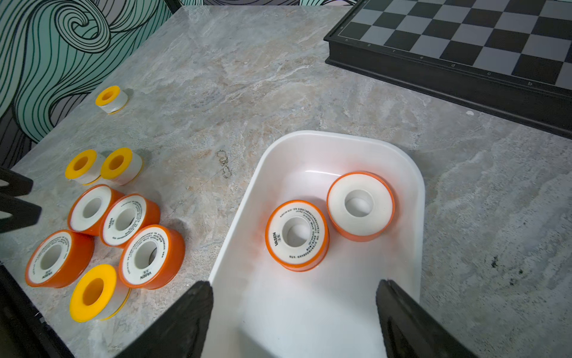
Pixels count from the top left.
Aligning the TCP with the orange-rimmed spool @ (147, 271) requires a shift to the left.
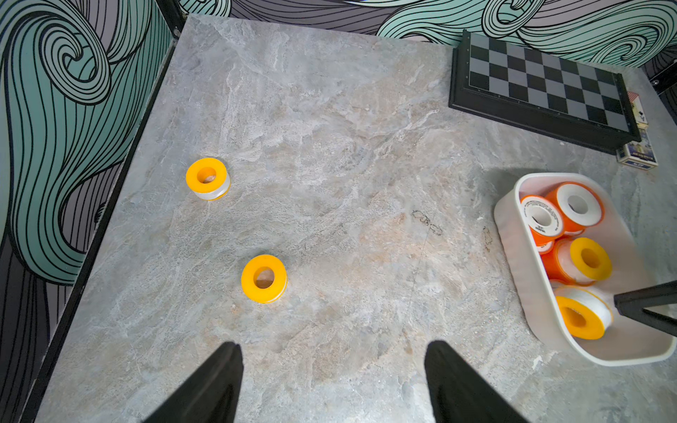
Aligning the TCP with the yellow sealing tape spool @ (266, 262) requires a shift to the left.
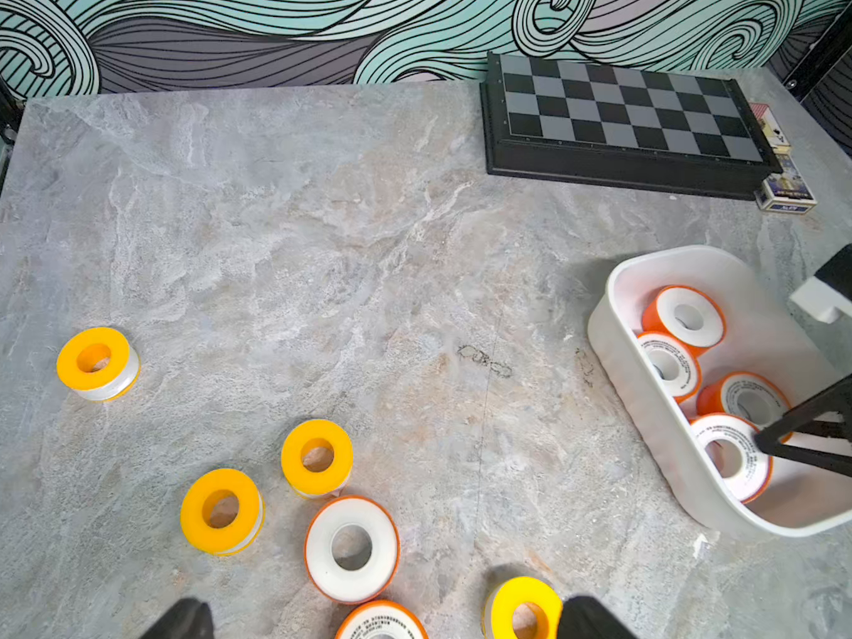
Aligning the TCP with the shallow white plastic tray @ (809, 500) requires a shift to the right.
